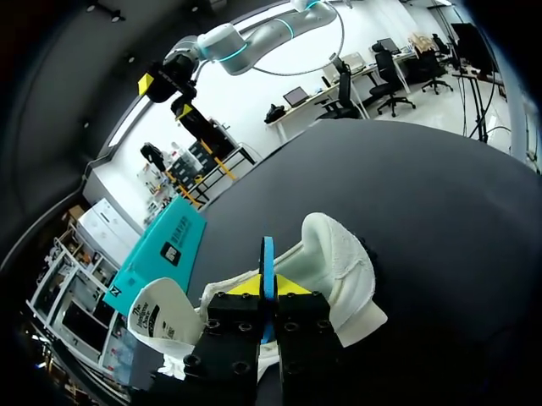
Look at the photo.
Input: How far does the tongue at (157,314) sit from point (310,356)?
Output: 108 mm
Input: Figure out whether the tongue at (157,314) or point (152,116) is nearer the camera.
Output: The tongue at (157,314)
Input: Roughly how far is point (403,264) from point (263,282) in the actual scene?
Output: 156 mm
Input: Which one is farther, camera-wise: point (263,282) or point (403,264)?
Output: Point (403,264)
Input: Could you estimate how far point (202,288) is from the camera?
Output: 350 mm
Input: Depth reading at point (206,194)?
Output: 3212 mm
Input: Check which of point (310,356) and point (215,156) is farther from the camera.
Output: Point (215,156)
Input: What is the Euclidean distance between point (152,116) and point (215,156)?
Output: 1722 mm
